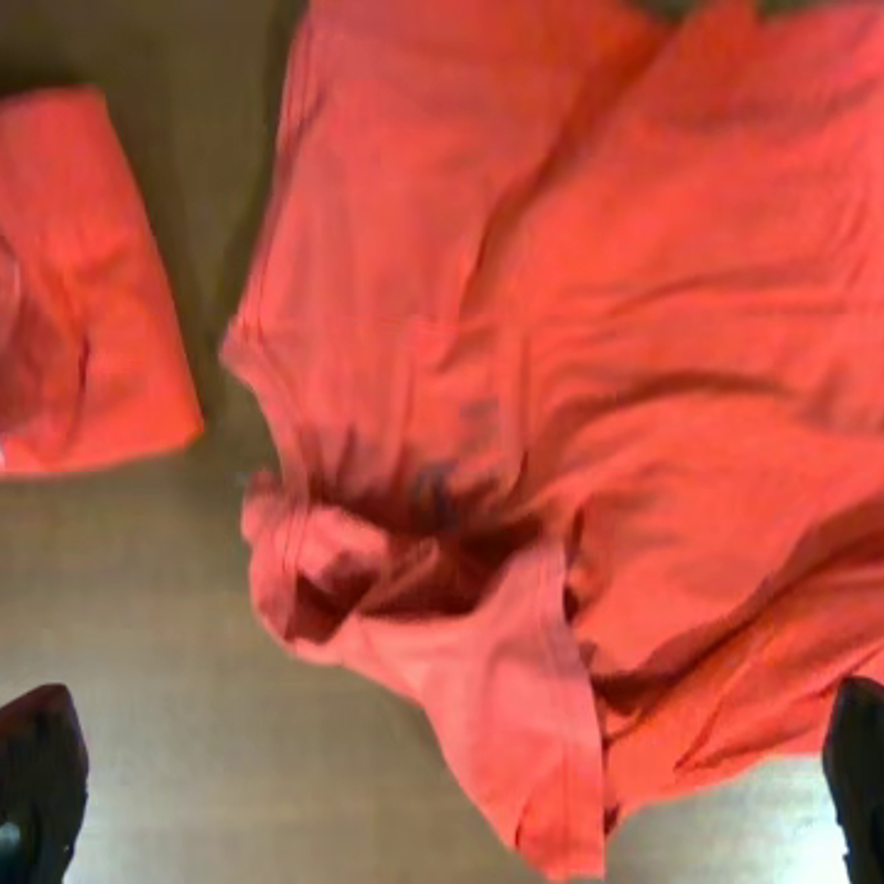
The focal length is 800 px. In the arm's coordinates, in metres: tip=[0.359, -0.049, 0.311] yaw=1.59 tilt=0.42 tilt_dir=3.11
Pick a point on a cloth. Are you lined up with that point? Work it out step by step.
Cloth: pixel (735, 352)
Where the gripper would land: (445, 484)
Offset right in the picture ≈ 0.151 m
Offset up in the picture ≈ 0.071 m
Picture right, in the arm's axes = (cos(yaw), sin(yaw)) = (cos(1.59), sin(1.59)) = (-0.019, 1.000)
Picture up, in the arm's axes = (-sin(yaw), cos(yaw)) = (-1.000, -0.019)
Move = offset right × picture right + offset up × picture up = 0.151 × (-0.019, 1.000) + 0.071 × (-1.000, -0.019) = (-0.074, 0.150) m
Goal = tip + move = (0.359, -0.049) + (-0.074, 0.150) = (0.285, 0.101) m
Length of the move = √((-0.074)² + 0.150²) = 0.167 m
Lined up (within 0.02 m)? 0.167 ≥ 0.02, so no
